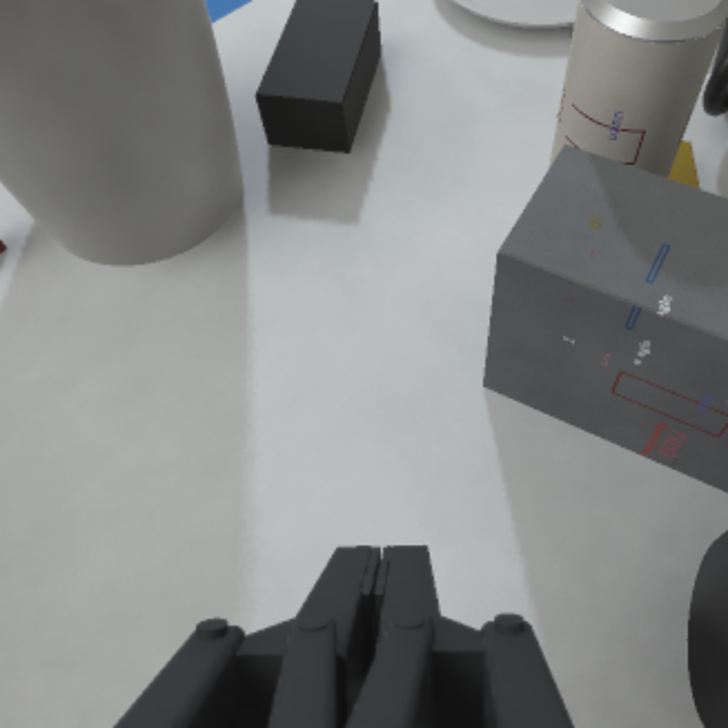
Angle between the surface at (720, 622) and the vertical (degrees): 0
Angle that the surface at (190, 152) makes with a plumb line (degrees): 4
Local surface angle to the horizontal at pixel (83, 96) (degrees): 88
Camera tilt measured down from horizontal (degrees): 57
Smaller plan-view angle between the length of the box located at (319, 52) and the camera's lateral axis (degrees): 78
